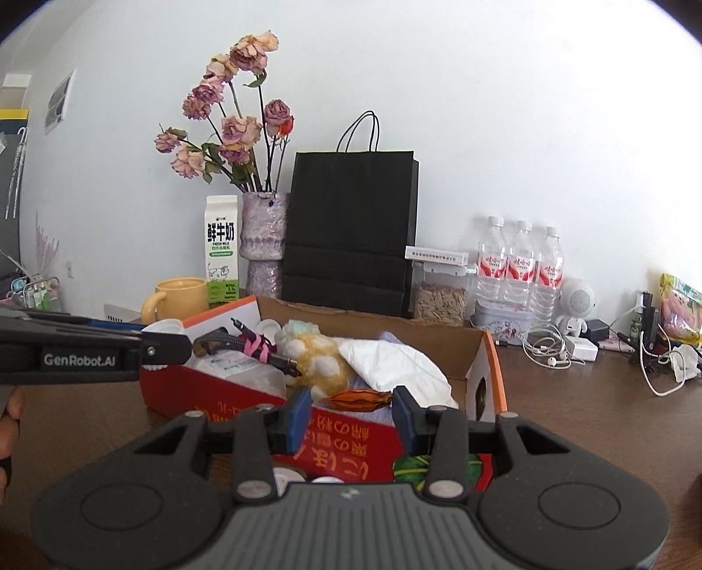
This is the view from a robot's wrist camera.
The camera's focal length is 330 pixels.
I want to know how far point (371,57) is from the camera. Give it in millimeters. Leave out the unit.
586
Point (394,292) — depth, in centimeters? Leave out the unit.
60.4
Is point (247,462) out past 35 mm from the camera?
Yep.
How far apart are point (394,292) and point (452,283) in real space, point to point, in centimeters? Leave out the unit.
10.9
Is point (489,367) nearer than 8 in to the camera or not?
Nope.
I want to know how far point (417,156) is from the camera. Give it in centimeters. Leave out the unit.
63.1
